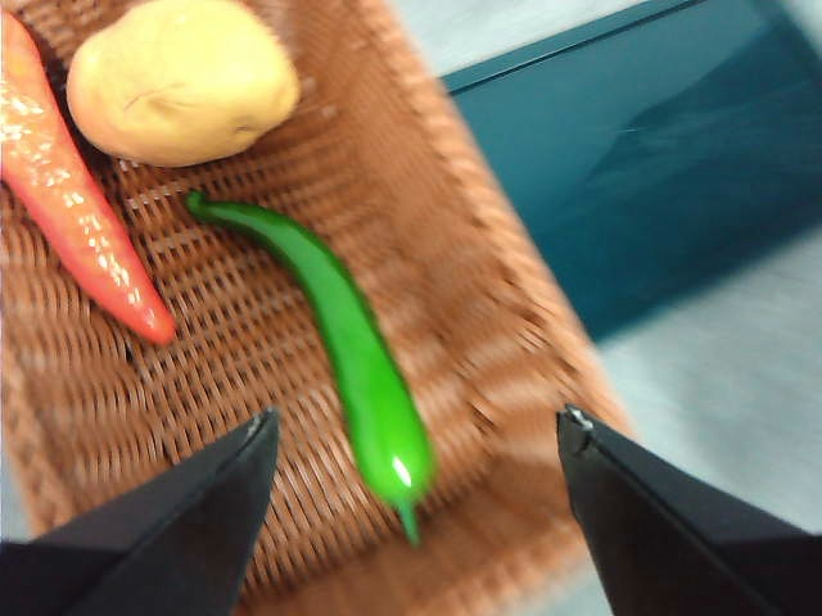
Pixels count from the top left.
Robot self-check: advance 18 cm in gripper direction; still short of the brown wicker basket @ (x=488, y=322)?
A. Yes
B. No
B.
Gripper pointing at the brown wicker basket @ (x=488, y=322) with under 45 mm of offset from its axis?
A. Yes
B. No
A.
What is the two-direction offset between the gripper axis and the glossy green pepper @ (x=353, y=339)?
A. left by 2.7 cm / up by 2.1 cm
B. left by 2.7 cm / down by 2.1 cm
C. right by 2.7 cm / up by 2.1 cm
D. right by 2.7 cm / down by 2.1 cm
B.
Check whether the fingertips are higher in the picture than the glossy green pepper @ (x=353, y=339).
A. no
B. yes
A.
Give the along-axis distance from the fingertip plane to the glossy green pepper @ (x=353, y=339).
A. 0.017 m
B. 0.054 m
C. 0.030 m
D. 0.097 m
D.
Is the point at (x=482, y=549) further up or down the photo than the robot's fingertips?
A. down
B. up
A.
